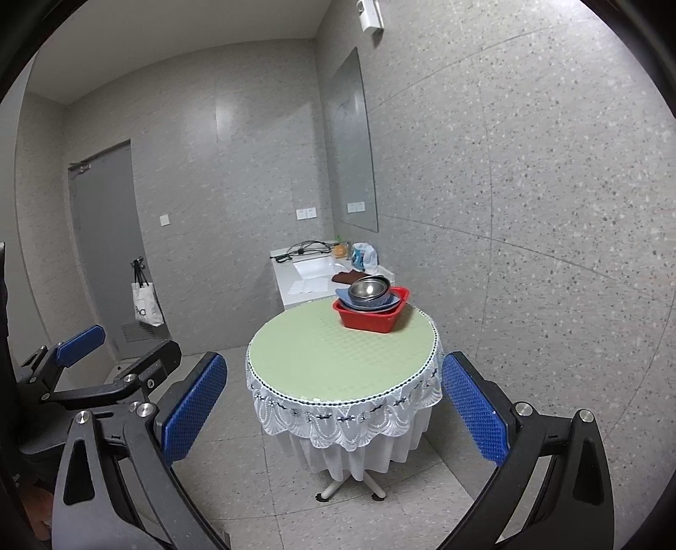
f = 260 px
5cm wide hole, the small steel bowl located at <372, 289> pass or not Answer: No.
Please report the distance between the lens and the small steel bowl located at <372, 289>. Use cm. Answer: 78.8cm.
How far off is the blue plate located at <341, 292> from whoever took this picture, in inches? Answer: 31.6in.
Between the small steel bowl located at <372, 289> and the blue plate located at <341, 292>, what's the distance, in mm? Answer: 95mm.
